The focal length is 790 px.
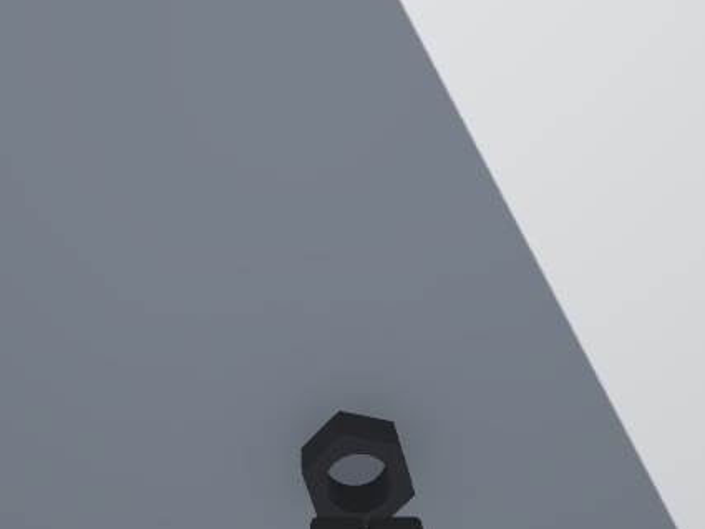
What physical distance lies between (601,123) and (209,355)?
0.083 m

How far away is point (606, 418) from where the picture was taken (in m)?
0.160

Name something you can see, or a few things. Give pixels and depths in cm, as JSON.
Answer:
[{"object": "nut", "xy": [362, 496], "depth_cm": 15.6}]

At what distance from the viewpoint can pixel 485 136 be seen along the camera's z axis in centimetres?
14.4

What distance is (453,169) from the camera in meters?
0.145

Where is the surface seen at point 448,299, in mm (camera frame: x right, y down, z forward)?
(18, 7, 151)

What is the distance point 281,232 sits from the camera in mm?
146

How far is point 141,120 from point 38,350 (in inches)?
1.93

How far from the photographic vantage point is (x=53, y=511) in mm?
157

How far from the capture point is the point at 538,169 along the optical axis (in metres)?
0.146

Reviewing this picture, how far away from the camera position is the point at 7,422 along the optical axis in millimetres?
152

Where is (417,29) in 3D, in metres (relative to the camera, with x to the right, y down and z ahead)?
(0.011, -0.040, 0.138)

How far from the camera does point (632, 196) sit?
14.8cm
